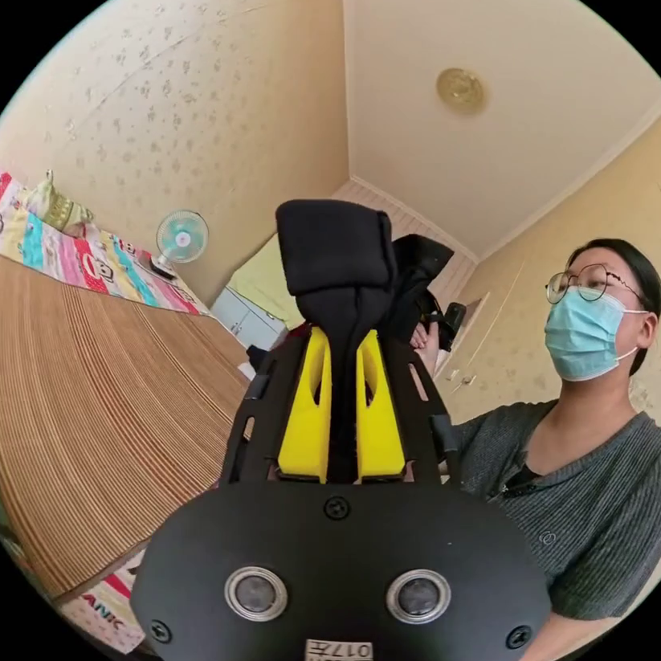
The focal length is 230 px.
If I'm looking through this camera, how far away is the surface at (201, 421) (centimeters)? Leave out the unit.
66.6
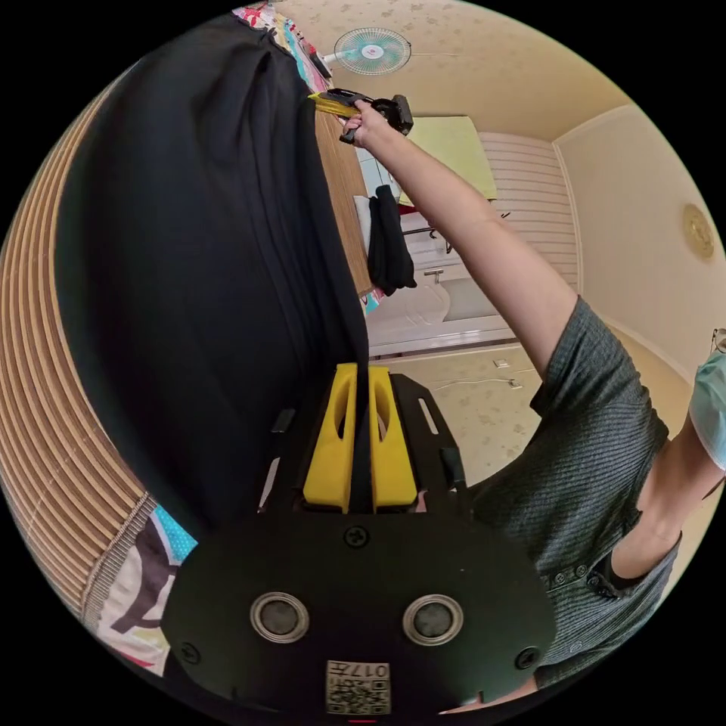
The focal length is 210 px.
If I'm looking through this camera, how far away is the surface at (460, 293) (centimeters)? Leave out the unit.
230.6
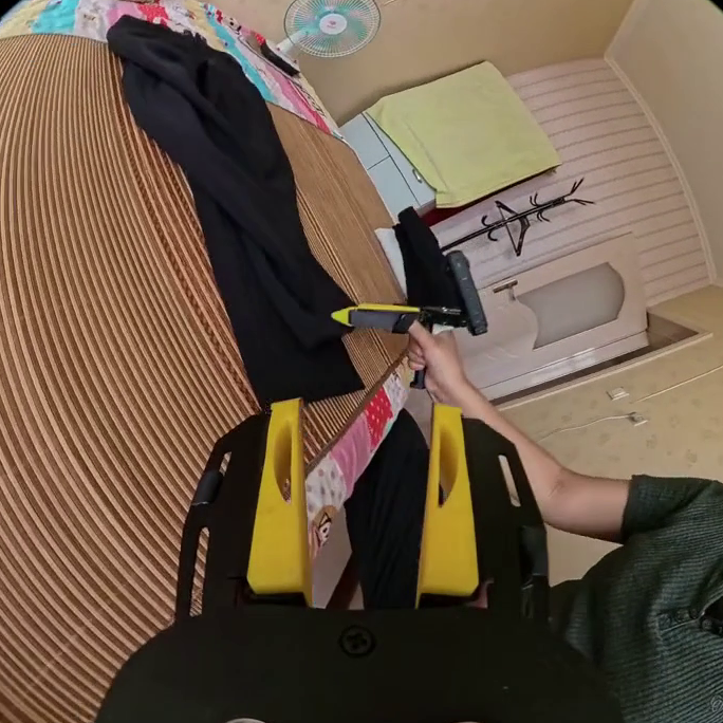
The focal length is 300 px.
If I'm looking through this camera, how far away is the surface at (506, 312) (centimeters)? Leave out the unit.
240.4
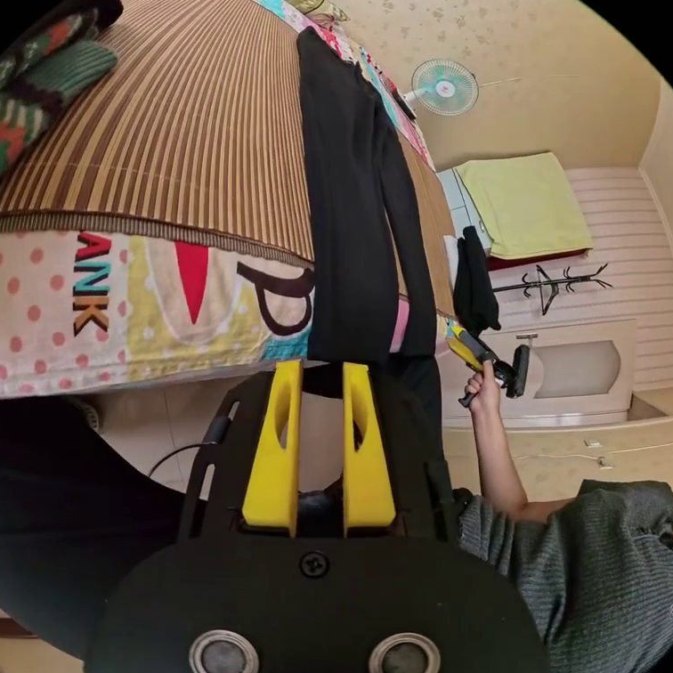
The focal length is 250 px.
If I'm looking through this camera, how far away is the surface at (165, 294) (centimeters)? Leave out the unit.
17.5
